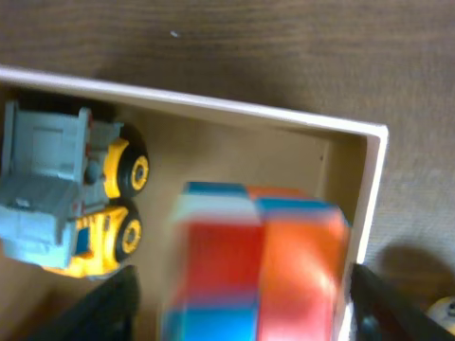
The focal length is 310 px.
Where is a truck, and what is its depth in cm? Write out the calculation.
Pixel: (55, 207)
Opposite edges: (45, 269), (90, 110)
Span in pixels = sqrt((90 - 45)^2 + (269 - 110)^2) = 165 px
True span ≈ 8.5 cm
Distance from the camera = focal length * true span / span in pixels = 310 * 8.5 / 165 = 16.0 cm
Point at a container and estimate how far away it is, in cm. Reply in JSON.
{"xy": [217, 140], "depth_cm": 21.0}
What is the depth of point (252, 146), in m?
0.207
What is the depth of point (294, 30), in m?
0.199
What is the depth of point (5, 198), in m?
0.154
